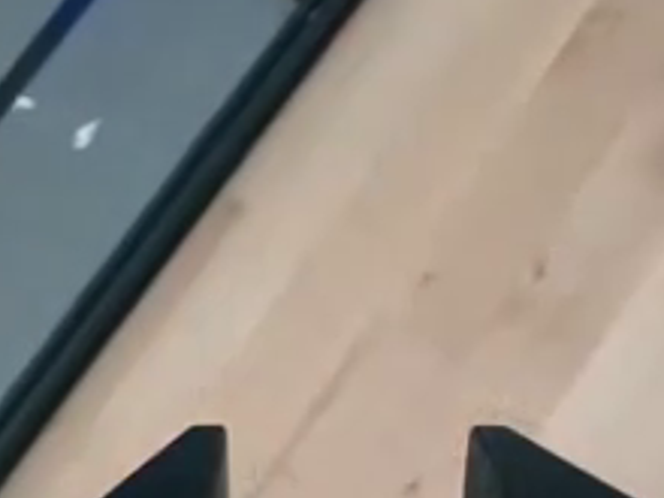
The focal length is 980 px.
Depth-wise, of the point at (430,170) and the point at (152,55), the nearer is the point at (430,170).
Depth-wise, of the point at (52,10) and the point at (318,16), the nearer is the point at (318,16).
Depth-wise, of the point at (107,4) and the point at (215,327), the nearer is the point at (215,327).
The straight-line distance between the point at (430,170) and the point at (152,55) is 1.33 metres.
